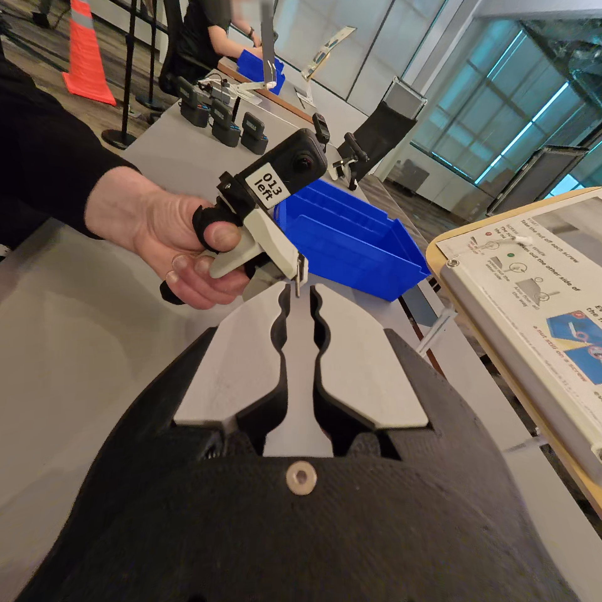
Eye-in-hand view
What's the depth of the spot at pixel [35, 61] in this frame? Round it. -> 197 centimetres from the camera.
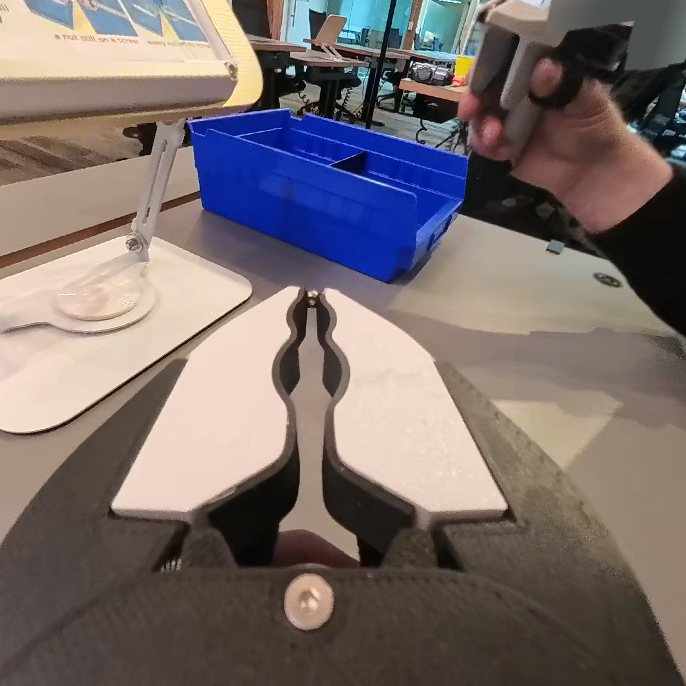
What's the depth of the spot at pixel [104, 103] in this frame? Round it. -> 20 centimetres from the camera.
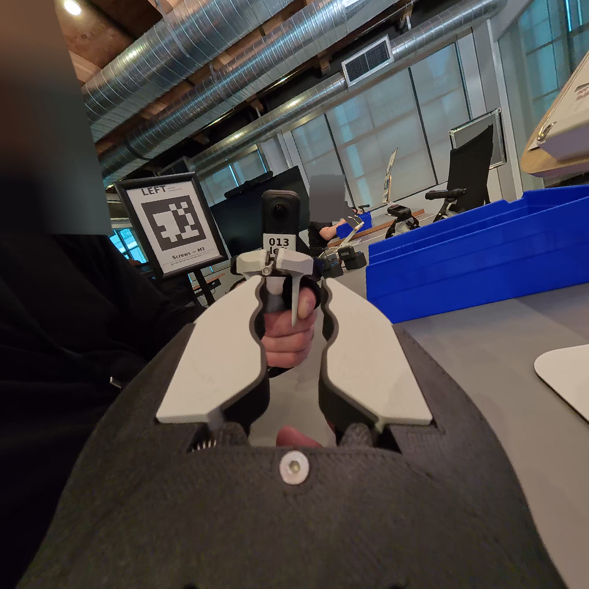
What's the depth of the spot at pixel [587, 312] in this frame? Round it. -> 25 centimetres from the camera.
